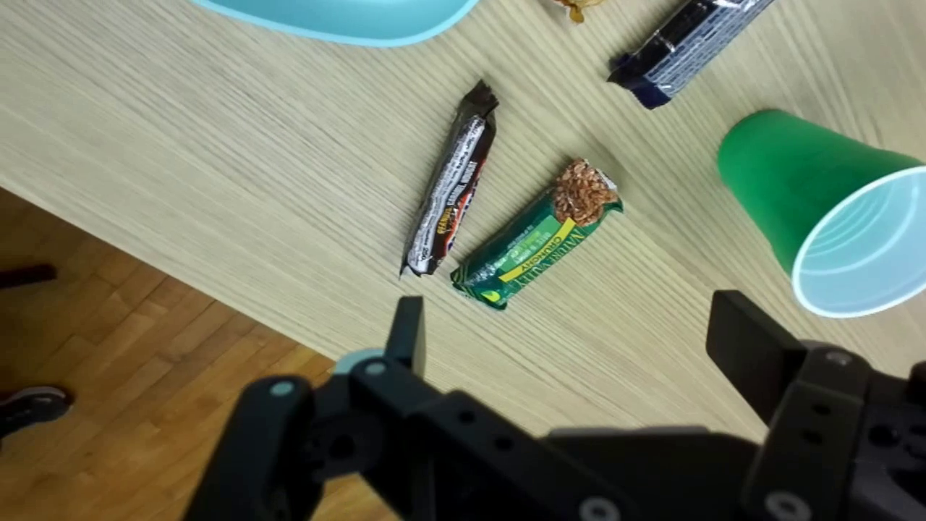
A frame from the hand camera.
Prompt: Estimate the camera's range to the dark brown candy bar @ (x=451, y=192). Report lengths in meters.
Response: 0.324 meters.

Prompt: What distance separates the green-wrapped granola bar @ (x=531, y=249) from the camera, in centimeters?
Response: 35.7 centimeters.

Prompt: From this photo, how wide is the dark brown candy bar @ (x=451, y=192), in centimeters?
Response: 2.8 centimeters.

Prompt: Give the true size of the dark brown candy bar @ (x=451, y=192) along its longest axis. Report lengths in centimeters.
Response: 12.8 centimeters.

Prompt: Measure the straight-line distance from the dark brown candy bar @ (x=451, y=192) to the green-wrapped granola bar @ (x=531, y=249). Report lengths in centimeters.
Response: 7.1 centimeters.

